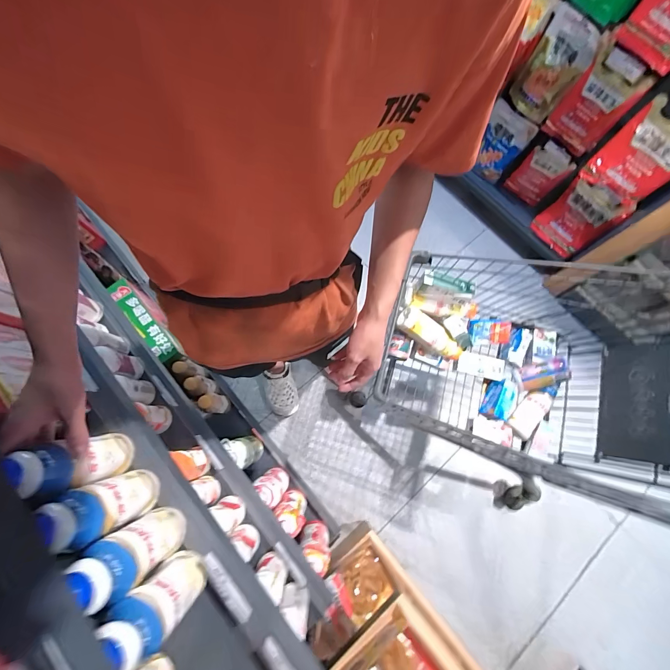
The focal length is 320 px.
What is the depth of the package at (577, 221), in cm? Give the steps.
Edges: (549, 248), (611, 188)
True span ~ 34.7 cm
Span in pixels = sqrt((611 - 549)**2 + (248 - 188)**2) = 86 px
Distance = focal length * true span / span in pixels = 320 * 34.7 / 86 = 129.1 cm
